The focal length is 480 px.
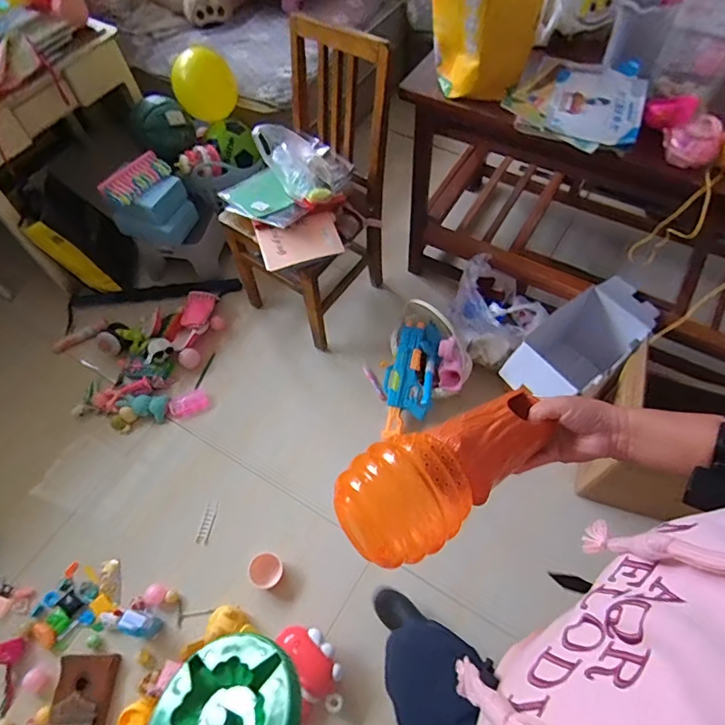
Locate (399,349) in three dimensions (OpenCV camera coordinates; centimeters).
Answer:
(11.5, -3.2, 148.4)

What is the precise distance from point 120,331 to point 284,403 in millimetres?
631

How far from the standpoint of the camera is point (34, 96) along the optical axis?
1.52 m

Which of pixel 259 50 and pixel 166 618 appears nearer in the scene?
pixel 166 618

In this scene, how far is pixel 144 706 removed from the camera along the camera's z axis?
1067mm

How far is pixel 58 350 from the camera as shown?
5.603ft

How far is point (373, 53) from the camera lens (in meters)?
1.23

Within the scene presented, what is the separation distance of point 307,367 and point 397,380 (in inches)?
11.99

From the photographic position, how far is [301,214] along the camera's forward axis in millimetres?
1361

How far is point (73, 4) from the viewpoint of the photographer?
157.1cm

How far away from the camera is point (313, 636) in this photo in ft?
3.63

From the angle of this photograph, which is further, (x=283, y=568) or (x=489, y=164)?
(x=489, y=164)

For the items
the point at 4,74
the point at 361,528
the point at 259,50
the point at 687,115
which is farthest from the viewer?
the point at 259,50

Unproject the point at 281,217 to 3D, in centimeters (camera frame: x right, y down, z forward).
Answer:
(-22.3, -39.0, 135.2)

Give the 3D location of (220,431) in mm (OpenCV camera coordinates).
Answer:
(-443, 223, 1489)

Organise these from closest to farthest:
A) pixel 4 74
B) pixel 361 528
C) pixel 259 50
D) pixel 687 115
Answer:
pixel 361 528
pixel 687 115
pixel 4 74
pixel 259 50

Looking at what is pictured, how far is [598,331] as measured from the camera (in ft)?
4.98

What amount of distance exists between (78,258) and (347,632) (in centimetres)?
147.8

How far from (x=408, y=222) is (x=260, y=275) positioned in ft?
1.71

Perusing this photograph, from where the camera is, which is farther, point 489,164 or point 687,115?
point 489,164

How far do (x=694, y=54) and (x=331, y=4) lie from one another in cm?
178.7

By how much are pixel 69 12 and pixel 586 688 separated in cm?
208.3

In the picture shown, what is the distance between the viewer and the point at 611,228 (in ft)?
6.68
